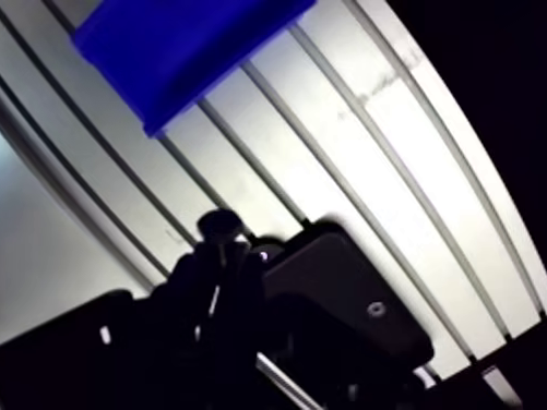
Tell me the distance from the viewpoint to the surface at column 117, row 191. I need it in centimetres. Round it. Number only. 39
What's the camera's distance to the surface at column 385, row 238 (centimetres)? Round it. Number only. 39
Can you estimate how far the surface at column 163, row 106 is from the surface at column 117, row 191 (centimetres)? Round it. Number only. 11
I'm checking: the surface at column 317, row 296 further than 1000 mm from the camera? No.
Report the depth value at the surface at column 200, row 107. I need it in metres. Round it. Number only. 0.35
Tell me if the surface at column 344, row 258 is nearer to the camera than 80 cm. Yes.
